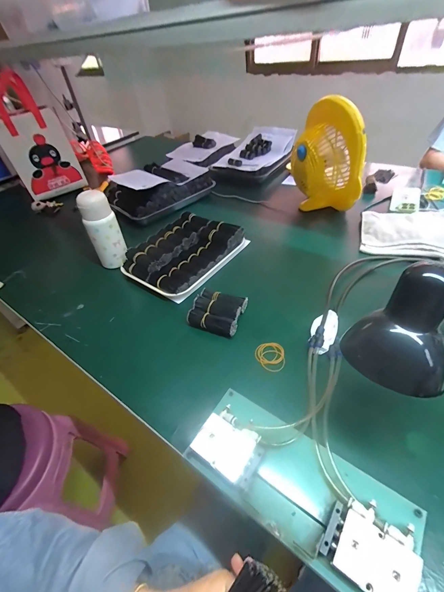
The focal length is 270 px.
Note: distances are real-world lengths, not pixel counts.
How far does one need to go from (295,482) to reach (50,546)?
311mm

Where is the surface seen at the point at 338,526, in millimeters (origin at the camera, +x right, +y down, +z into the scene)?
(130, 257, 299)

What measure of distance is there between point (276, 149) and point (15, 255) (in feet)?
4.100

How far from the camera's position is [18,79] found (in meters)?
0.855

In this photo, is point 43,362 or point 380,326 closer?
point 380,326

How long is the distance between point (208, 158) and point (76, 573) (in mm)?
1315

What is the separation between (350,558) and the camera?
0.282 meters

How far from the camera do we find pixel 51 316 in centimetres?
61.9

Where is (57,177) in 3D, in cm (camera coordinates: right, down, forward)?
(-65.8, -47.2, 107.2)

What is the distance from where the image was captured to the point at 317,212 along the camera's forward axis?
92.2 cm

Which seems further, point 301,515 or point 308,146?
point 308,146

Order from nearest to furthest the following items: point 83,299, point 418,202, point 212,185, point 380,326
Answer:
point 380,326 < point 83,299 < point 418,202 < point 212,185

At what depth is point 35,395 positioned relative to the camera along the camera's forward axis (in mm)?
1526

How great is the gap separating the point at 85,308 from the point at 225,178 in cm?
70.7

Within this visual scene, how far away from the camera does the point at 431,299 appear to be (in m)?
0.271

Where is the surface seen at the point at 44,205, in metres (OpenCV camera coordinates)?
(-0.678, -0.348, 1.030)

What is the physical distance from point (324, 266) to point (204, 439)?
27.39 inches

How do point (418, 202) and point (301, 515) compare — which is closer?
point (301, 515)

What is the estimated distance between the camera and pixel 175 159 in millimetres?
1169

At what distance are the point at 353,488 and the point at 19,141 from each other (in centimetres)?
135.4

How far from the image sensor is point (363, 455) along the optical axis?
374 mm

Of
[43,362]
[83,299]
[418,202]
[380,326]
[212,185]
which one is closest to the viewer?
[380,326]

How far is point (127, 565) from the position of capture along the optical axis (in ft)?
1.054
